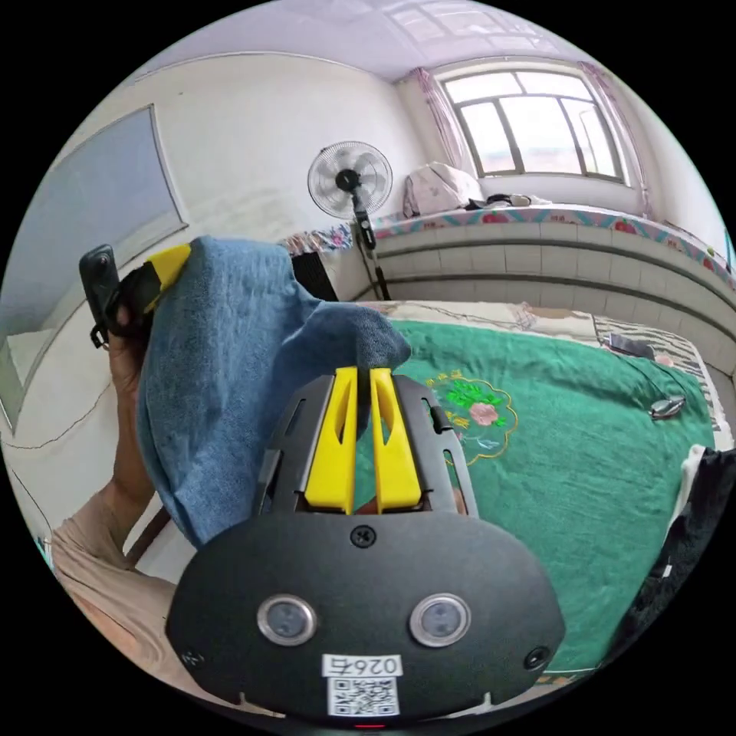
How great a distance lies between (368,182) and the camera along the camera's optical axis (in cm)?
99.6

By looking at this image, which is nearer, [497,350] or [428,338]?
[497,350]

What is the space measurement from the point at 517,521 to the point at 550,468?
13.1cm

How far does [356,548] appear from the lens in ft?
0.136

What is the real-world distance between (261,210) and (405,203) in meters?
1.878

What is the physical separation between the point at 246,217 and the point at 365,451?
1604 mm

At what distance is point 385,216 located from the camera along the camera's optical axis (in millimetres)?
2059

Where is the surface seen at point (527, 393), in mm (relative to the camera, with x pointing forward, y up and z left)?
(469, -57, -410)

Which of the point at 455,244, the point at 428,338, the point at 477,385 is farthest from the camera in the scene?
the point at 455,244

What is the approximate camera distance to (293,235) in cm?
125.6

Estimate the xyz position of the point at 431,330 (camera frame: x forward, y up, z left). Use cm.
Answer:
(80.9, 16.0, -24.2)

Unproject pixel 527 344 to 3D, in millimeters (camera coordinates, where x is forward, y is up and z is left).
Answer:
(575, 87, -507)

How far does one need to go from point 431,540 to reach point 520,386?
59.6cm

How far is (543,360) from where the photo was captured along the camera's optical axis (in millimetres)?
506

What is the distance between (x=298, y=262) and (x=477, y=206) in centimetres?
136.4

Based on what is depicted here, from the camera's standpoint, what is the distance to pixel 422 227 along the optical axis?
1.390 meters

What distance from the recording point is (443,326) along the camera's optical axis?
0.809 m

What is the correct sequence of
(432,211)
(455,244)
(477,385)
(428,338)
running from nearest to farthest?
(477,385)
(428,338)
(455,244)
(432,211)

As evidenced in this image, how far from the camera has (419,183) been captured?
197.9 centimetres

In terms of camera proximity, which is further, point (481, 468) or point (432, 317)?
point (432, 317)

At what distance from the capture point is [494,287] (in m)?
1.360

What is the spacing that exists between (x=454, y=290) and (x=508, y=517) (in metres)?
1.649

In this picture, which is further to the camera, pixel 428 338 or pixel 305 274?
pixel 305 274
